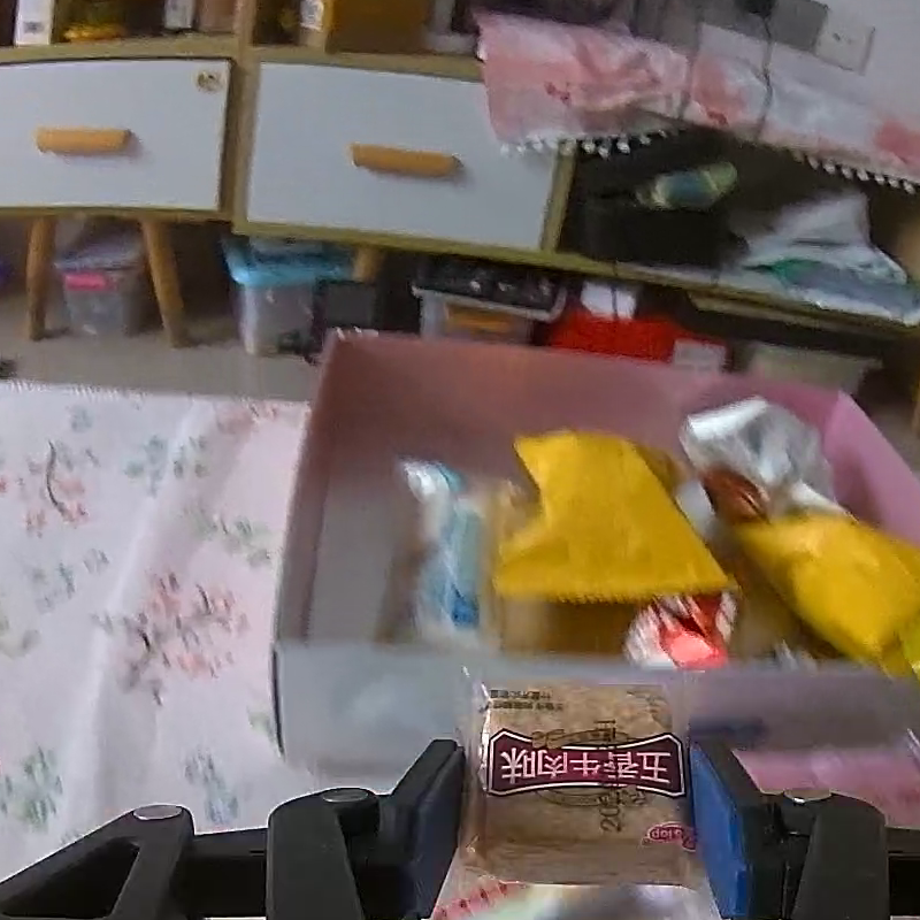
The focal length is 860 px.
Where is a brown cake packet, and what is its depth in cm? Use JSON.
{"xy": [577, 792], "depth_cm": 14.2}
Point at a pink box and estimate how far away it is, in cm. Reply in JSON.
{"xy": [353, 699], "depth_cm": 21.4}
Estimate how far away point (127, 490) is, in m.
0.307
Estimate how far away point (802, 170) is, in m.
1.085
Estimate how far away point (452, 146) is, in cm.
89.0
